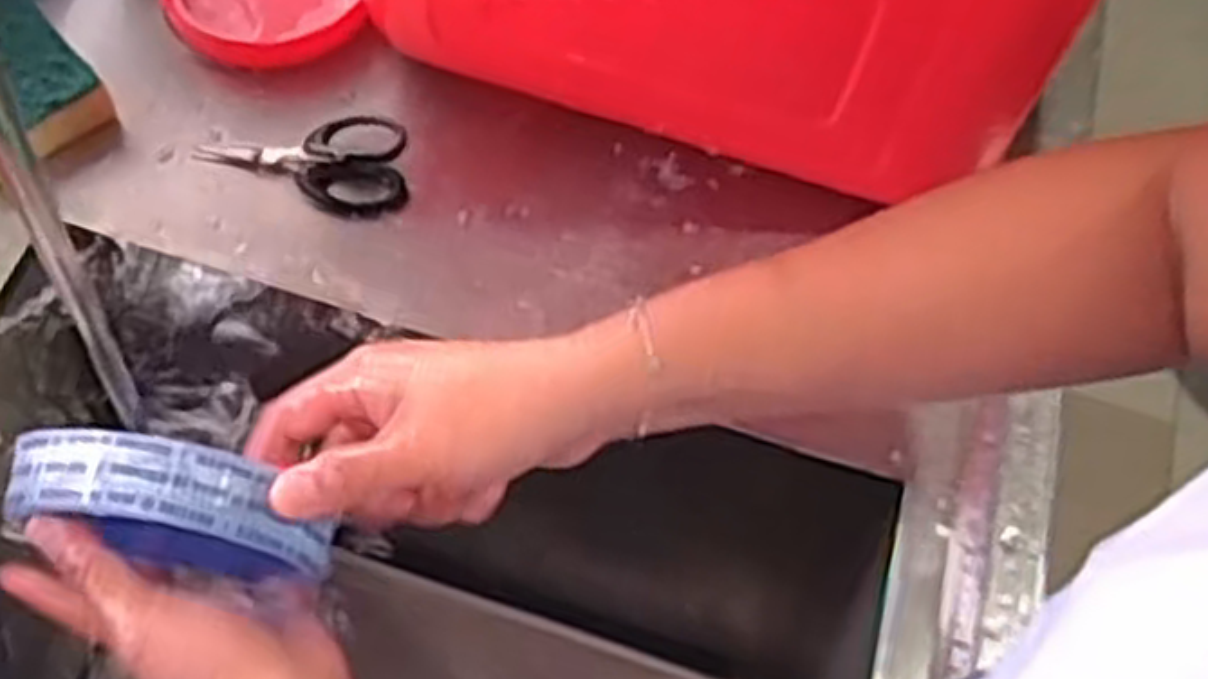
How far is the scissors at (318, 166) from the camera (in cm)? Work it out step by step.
Edge pixels: (203, 159), (407, 145)
Real size parallel to the image plane ≈ 10.3 cm
Apparent size = √((407 − 203)² + (159 − 145)²) = 204 px
Focal length ≈ 1330 px
Depth = focal length × real size ÷ apparent size = 1330 × 10.3 ÷ 204 = 67.2 cm
